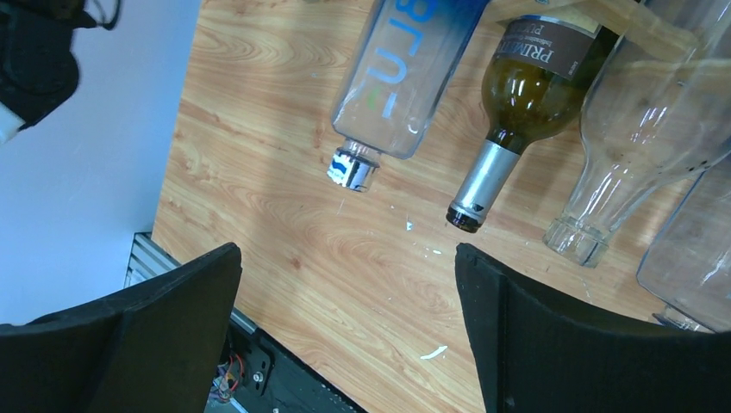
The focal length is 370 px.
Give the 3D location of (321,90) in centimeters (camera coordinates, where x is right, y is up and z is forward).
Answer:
(-5.1, 14.5, 47.4)

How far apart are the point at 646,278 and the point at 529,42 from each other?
6.66 inches

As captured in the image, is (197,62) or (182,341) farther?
(197,62)

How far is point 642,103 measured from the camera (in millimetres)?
166

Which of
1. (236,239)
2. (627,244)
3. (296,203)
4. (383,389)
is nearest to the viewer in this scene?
(627,244)

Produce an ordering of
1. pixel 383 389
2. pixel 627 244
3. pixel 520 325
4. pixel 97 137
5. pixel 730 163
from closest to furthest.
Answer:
1. pixel 520 325
2. pixel 730 163
3. pixel 627 244
4. pixel 383 389
5. pixel 97 137

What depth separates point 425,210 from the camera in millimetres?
397

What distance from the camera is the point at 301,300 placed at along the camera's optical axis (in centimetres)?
48.9

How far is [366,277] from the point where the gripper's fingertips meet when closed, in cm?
29.4

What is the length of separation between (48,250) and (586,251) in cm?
76.2

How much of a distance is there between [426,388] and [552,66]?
1.087 ft

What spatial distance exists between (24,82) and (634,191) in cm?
40.2

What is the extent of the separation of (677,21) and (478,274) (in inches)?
7.39

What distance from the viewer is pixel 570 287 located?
0.323 metres

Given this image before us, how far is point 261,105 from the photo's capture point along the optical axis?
53.2 centimetres

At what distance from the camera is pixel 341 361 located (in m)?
0.454

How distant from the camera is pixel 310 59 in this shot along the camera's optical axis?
0.483m

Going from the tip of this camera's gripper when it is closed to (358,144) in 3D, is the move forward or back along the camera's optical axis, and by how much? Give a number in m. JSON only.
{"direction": "forward", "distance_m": 0.104}

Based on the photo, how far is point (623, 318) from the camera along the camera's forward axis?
0.259ft

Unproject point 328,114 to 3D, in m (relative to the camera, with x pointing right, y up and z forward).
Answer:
(-0.043, 0.114, 0.469)

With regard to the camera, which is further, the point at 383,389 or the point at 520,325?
the point at 383,389

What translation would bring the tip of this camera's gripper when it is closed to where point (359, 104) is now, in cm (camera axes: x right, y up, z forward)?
(0.5, 8.3, 8.6)

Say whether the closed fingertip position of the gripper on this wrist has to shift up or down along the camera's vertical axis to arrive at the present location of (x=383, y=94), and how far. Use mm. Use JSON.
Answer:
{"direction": "up", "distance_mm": 89}

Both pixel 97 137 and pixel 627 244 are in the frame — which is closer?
pixel 627 244

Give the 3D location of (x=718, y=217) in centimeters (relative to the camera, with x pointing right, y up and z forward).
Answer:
(20.9, -0.8, 21.5)

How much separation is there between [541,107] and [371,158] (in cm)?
11.7

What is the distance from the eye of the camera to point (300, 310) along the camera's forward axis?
1.608 feet
